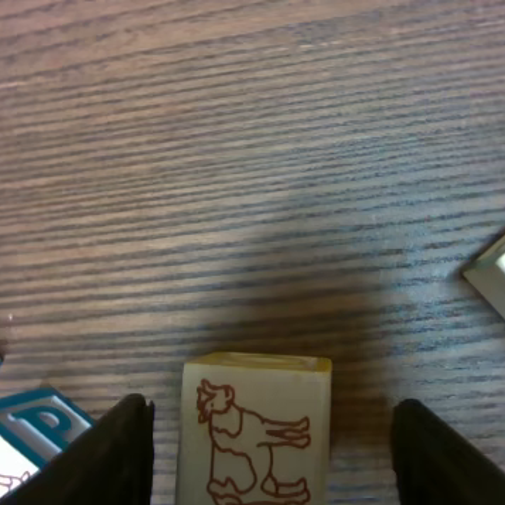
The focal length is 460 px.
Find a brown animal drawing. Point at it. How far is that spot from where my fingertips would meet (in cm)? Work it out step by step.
Where the fingertips would meet: pixel (283, 421), depth: about 9.5 cm
Brown animal drawing: pixel (246, 487), depth: about 8.2 cm
Forward = object depth - fingertip depth = 8.2 - 9.5 = -1.3 cm
Right of the fingertips: about -0.7 cm
Down from the fingertips: about 0.7 cm
Straight-line distance = sqrt(forward^2 + right^2 + down^2) = sqrt((-1.3)^2 + (-0.7)^2 + 0.7^2) = 1.6 cm
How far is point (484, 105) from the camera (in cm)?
12.4
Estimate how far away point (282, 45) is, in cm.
13.4
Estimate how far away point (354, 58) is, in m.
0.13
